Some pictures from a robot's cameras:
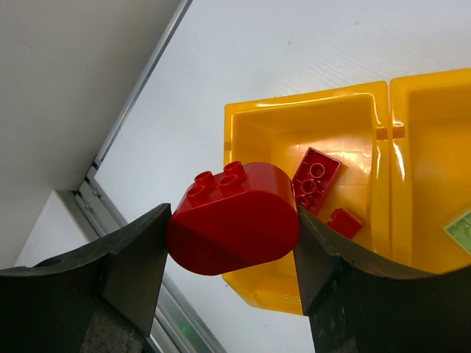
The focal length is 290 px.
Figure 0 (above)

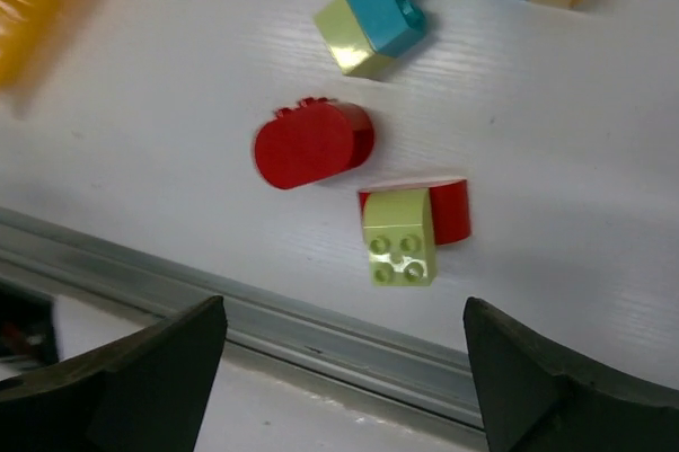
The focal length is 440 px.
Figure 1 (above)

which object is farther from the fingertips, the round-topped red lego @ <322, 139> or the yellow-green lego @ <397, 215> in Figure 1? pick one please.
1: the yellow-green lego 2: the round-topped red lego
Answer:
2: the round-topped red lego
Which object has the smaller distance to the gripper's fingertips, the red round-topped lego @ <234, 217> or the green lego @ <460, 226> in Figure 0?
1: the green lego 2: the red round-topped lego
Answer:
2: the red round-topped lego
